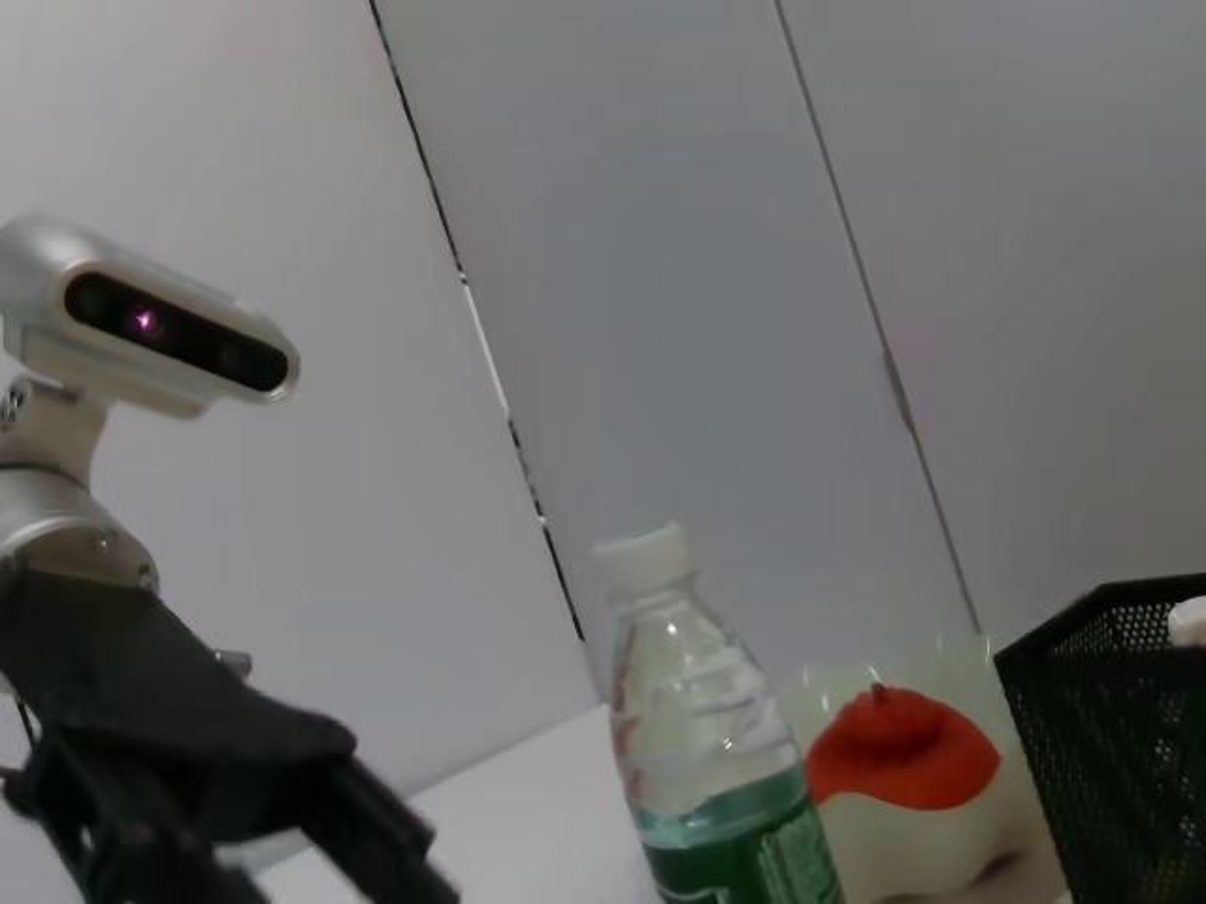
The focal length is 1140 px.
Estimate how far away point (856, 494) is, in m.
0.685
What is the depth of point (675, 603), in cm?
37.2
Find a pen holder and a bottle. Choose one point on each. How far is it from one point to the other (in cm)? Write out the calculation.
Pen holder: pixel (1122, 735), depth ≈ 32.8 cm
Bottle: pixel (707, 754), depth ≈ 35.7 cm
Difference in the image plane ≈ 11.6 cm
Depth difference = 35.7 - 32.8 = 2.9 cm
Straight-line distance = sqrt(difference in the image plane^2 + depth difference^2) = sqrt(11.6^2 + 2.9^2) = 12.0 cm
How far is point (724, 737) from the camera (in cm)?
35.9
